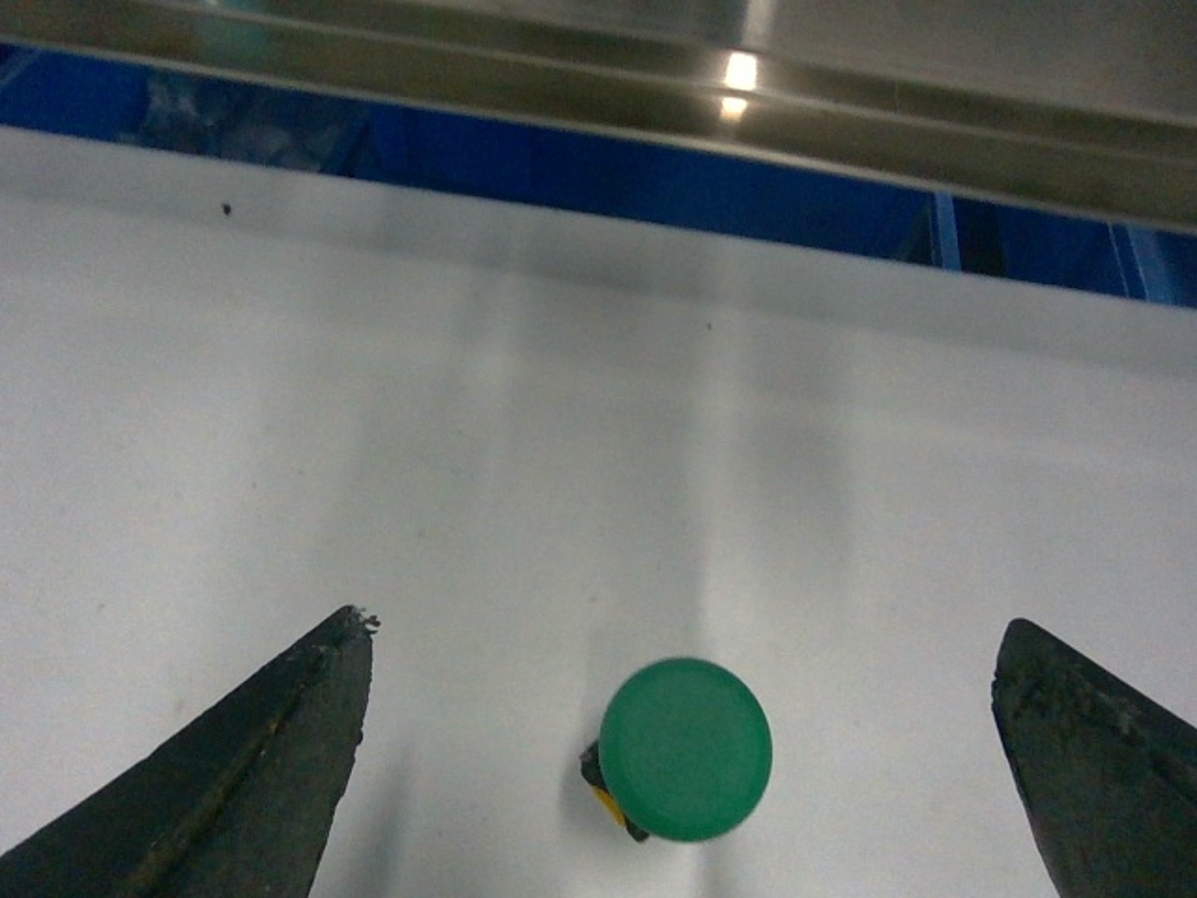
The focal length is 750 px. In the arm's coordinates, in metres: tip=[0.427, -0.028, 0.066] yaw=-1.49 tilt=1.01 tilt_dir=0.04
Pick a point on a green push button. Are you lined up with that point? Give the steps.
Green push button: pixel (685, 747)
Going straight down, the gripper lands at: (631, 711)
Gap right in the picture ~ 0.012 m
Gap up in the picture ~ -0.007 m
Picture right, in the arm's axes = (cos(yaw), sin(yaw)) = (cos(-1.49), sin(-1.49)) = (0.081, -0.997)
Picture up, in the arm's axes = (-sin(yaw), cos(yaw)) = (0.997, 0.081)
Move = gap right * picture right + gap up * picture up = 0.012 * (0.081, -0.997) + (-0.007) * (0.997, 0.081) = (-0.006, -0.013) m
New position = tip + move = (0.427, -0.028) + (-0.006, -0.013) = (0.421, -0.041) m
Length of the move = sqrt((-0.006)**2 + (-0.013)**2) = 0.014 m
Lined up (within 0.02 m)? 0.014 < 0.02, so yes
